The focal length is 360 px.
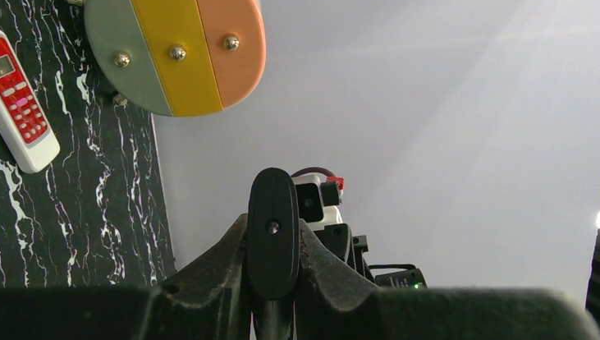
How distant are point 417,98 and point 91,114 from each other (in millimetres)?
625

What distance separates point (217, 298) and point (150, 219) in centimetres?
65.0

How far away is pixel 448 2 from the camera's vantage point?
765 mm

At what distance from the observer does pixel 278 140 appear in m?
0.795

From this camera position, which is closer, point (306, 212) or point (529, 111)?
point (306, 212)

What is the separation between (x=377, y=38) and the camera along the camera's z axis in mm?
771

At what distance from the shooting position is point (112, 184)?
52.0 centimetres

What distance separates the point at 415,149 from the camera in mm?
791

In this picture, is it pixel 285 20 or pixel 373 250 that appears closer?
pixel 285 20

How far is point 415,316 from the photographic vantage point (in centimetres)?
3.3

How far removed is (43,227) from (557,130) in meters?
0.935

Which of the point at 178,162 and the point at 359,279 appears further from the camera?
the point at 178,162

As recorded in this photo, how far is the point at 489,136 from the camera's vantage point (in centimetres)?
78.5

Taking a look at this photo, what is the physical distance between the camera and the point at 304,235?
0.115 metres

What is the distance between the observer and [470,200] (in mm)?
803

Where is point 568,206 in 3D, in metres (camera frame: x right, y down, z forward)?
(0.588, 0.081, 0.806)

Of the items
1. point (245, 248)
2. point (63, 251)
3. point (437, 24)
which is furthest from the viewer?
point (437, 24)

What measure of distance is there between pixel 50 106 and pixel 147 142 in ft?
0.920

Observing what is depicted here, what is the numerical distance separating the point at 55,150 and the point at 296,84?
513mm

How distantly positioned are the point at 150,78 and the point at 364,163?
479 millimetres

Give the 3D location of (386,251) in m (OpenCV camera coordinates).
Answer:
(0.197, 0.188, 0.824)

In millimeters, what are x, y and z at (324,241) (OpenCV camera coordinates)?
(20, 61, 300)

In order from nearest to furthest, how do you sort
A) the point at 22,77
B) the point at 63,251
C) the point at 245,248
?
the point at 245,248 < the point at 22,77 < the point at 63,251
